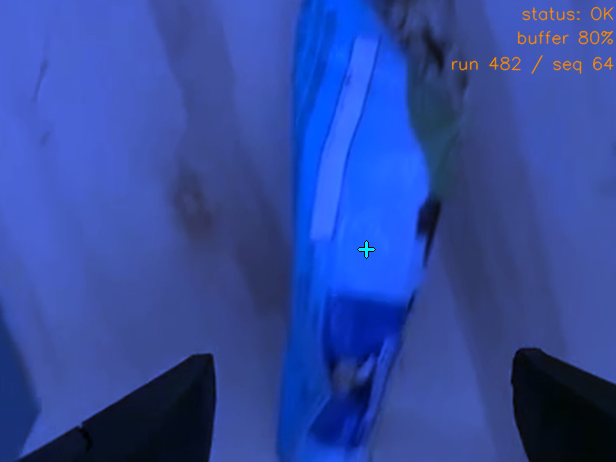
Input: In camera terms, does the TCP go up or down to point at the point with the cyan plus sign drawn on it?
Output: Head up to aim at the point with the cyan plus sign drawn on it.
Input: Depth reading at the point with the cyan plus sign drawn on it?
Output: Depth: 10.9 cm.
